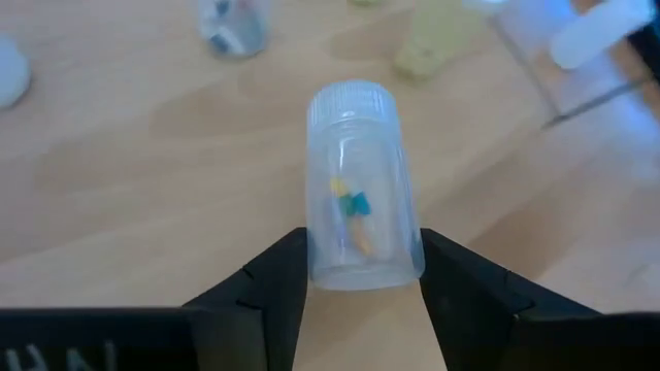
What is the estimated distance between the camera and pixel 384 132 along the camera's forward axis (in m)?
0.10

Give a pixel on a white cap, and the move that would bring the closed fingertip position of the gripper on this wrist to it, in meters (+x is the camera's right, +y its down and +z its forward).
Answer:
[351, 103], offset (-0.004, -0.047, -0.002)

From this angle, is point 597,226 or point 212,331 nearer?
point 212,331

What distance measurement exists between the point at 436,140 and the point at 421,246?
9.6cm

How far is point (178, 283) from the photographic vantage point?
0.426 ft

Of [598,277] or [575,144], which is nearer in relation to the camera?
[598,277]

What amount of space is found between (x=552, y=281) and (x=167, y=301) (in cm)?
24.0

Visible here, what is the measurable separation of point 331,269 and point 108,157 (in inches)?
4.23

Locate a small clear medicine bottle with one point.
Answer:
[360,196]

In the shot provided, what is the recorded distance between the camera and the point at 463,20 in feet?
0.47

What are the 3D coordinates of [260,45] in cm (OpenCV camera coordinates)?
(-3.6, -7.0, 16.3)

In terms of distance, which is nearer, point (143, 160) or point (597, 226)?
point (143, 160)

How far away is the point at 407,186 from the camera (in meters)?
0.10

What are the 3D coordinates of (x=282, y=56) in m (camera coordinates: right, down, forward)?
(-0.026, -0.066, 0.166)

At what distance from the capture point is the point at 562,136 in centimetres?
27.1

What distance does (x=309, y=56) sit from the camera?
0.17 metres

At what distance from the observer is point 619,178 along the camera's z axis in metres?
0.28

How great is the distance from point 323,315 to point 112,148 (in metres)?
0.13

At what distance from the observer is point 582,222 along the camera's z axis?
0.827 ft
